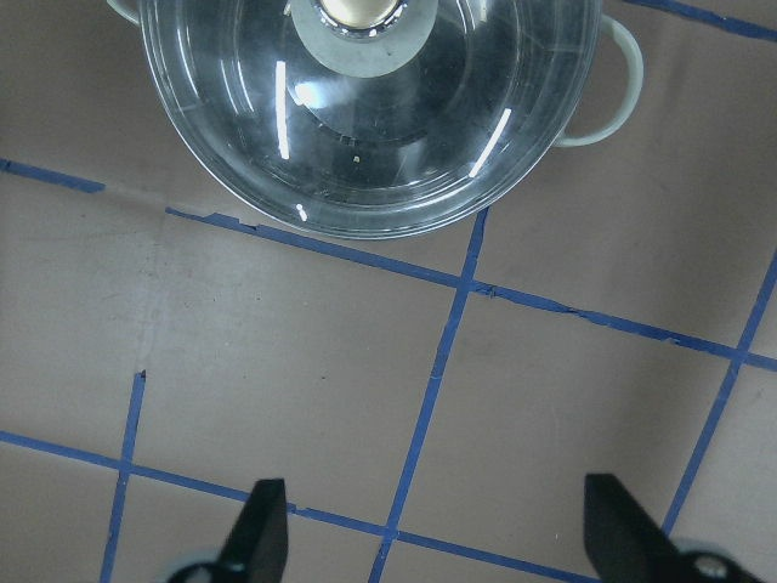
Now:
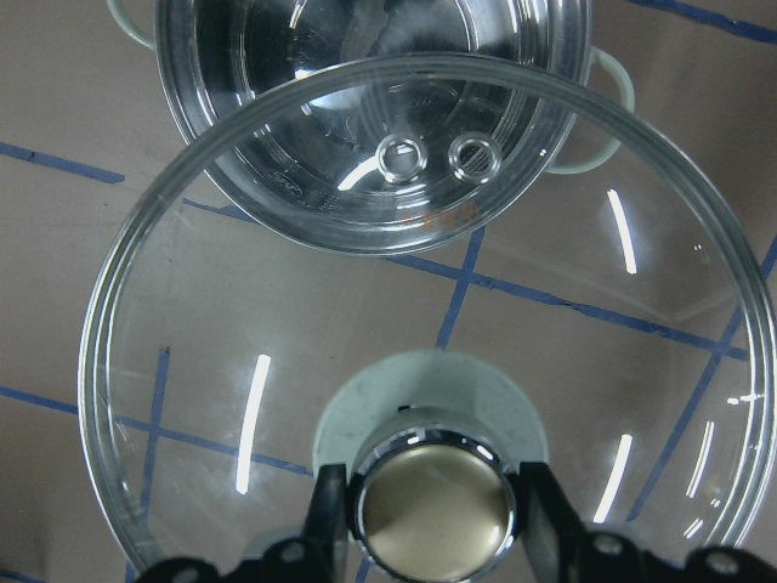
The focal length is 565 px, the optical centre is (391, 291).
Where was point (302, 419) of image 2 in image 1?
[291, 449]
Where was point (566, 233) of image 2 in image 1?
[568, 235]
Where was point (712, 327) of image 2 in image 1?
[728, 332]
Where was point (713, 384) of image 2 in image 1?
[733, 396]
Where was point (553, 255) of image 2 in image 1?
[556, 259]
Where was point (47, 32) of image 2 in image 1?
[31, 38]
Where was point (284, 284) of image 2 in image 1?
[272, 298]
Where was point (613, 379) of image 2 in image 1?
[627, 393]
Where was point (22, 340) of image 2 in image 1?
out of view
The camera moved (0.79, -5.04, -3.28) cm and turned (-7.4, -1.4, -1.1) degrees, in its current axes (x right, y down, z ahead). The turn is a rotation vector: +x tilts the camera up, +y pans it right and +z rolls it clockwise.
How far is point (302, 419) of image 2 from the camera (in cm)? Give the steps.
Match in image 1: (291, 449)
Lens distortion: small
Corrected for the turn = (291, 449) rotated by (7.4, 1.4, 1.1) degrees = (305, 370)
Shift in y = 370 - 419 = -49 px
Pixels from centre = 370 - 291 = 79 px
Depth = (focal length × move down - pixels from centre × move ahead) / shift = (565 × (-5.04) - 79 × (-3.28)) / (-49) = (-2847.6 - (-259.12)) / (-49) = -2588.48 / (-49) = 52.8 cm
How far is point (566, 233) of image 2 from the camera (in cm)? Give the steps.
Match in image 1: (568, 235)
Lens distortion: small
Corrected for the turn = (568, 235) rotated by (7.4, 1.4, 1.1) degrees = (589, 163)
Shift in y = 163 - 233 = -70 px
Pixels from centre = 163 - 291 = -128 px
Depth = (focal length × move down - pixels from centre × move ahead) / shift = (565 × (-5.04) - (-128) × (-3.28)) / (-70) = (-2847.6 - 419.84) / (-70) = -3267.44 / (-70) = 46.7 cm
